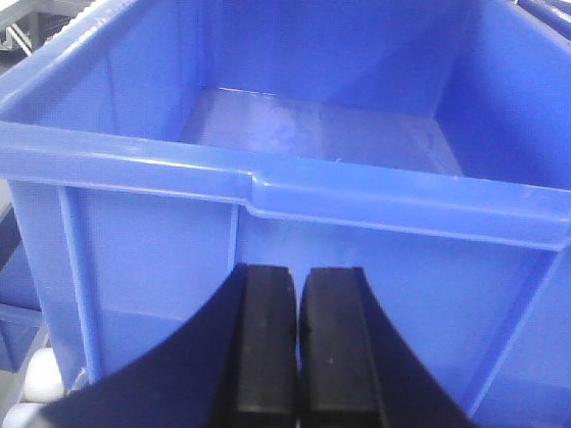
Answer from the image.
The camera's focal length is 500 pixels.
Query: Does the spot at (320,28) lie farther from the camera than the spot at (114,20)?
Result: yes
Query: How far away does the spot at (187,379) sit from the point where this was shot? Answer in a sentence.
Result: It's about 73 millimetres away.
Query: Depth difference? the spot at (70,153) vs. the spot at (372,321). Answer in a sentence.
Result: The spot at (70,153) sits 87 millimetres further back.
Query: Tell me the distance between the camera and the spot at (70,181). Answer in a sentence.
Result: Its depth is about 186 millimetres.
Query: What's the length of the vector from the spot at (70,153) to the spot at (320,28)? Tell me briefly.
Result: Looks like 467 millimetres.
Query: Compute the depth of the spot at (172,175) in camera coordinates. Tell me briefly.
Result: 186 millimetres, roughly.
